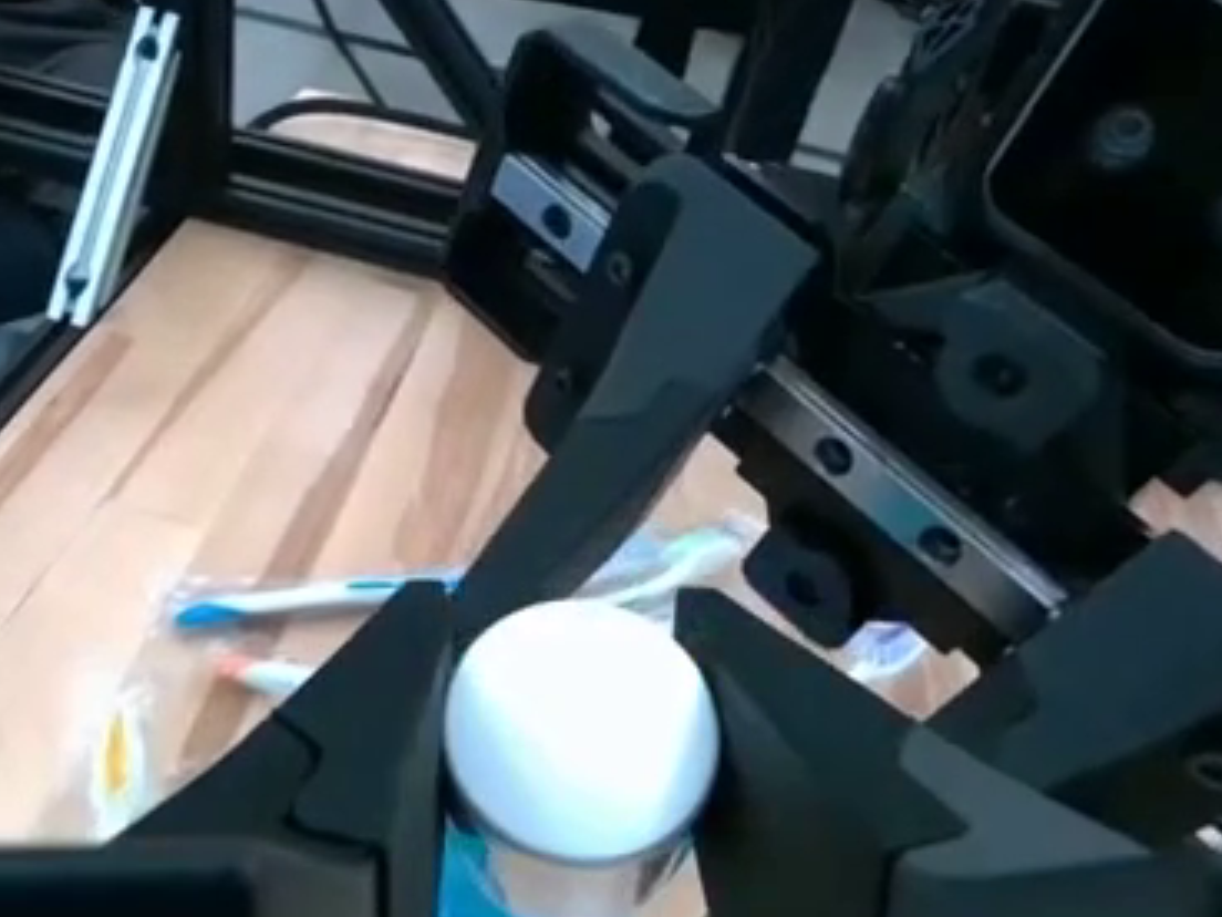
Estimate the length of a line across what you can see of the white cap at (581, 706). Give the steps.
True size ≈ 2.1 cm
Opposite edges: (581, 603), (581, 862)
Size in the image = 862 − 603 = 259 px
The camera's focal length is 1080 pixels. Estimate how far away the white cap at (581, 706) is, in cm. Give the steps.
Depth = focal length × true size ÷ size in the image = 1080 × 2.1 ÷ 259 = 8.8 cm
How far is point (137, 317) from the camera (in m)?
0.51
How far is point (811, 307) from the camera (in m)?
0.16
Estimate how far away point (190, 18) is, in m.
0.51
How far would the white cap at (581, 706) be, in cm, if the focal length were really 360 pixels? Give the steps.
Depth = focal length × true size ÷ size in the image = 360 × 2.1 ÷ 259 = 2.9 cm
